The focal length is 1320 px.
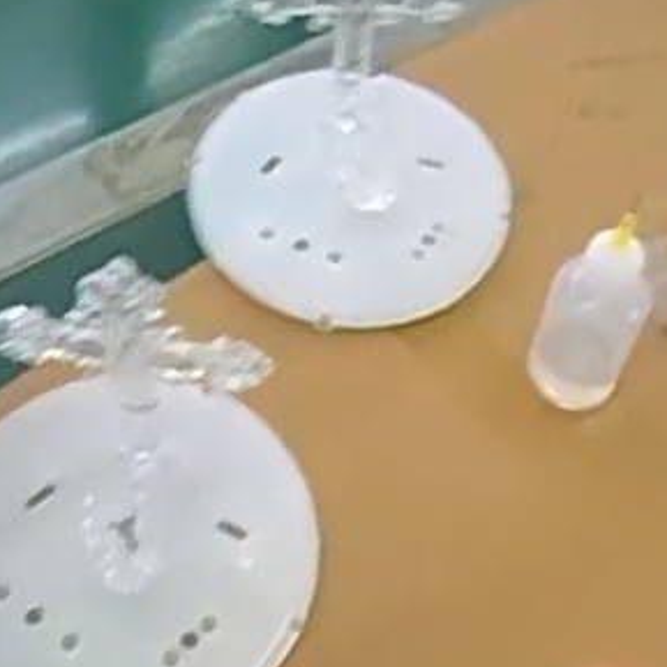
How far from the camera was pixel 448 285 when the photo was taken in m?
0.521

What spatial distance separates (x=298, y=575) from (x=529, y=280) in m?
0.156

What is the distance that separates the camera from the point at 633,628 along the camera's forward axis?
18.11 inches

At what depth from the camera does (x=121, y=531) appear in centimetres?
44.7

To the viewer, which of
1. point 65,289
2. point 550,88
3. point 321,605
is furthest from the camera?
point 550,88

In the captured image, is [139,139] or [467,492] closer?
[467,492]

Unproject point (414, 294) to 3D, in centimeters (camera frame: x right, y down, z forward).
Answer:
(3.2, -1.6, 51.8)

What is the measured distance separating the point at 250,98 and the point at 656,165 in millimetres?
177

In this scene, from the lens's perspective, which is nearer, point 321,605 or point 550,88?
point 321,605

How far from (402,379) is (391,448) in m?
0.030

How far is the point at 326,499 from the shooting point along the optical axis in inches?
18.65

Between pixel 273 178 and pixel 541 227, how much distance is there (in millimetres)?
113

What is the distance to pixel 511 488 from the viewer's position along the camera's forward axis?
0.481 m

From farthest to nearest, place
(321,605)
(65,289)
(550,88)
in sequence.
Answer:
1. (550,88)
2. (65,289)
3. (321,605)

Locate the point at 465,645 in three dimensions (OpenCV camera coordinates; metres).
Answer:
(0.044, 0.103, 0.450)

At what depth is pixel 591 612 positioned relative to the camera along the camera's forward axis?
461mm

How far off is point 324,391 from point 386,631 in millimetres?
91

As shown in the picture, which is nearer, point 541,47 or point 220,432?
point 220,432

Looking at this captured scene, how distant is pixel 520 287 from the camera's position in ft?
1.740

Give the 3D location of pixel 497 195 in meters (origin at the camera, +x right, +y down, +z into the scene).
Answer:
(0.069, -0.058, 0.548)

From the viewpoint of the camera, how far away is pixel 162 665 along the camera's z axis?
443 mm

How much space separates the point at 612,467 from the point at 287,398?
12.2cm

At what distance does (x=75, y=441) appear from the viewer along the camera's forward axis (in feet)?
1.560
